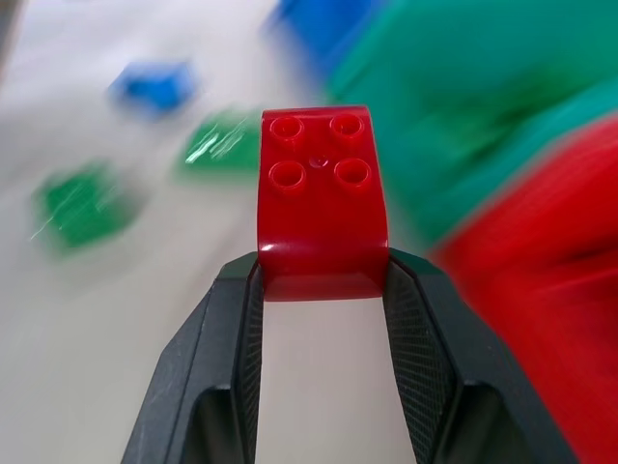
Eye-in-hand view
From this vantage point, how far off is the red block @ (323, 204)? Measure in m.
Estimated at 0.095 m.

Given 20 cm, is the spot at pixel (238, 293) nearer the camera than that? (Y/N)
Y

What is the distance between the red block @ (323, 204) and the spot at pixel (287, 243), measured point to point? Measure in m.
0.013 m or so.

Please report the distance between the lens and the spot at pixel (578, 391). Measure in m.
Somewhere near 0.109 m.

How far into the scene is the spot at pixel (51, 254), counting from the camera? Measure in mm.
Around 187 mm.

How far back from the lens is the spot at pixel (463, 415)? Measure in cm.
Its depth is about 5.8 cm.

